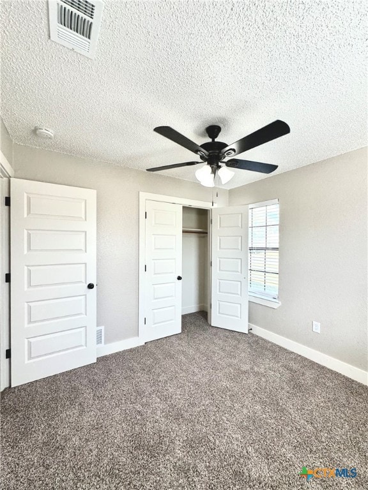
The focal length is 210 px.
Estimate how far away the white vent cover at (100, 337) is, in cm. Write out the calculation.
Opposite edges: (100, 326), (100, 345)
True span ~ 26.1 cm
Apparent span = 345 - 326 = 19 px
Distance from the camera = focal length * true span / apparent span = 210 * 26.1 / 19 = 288.5 cm
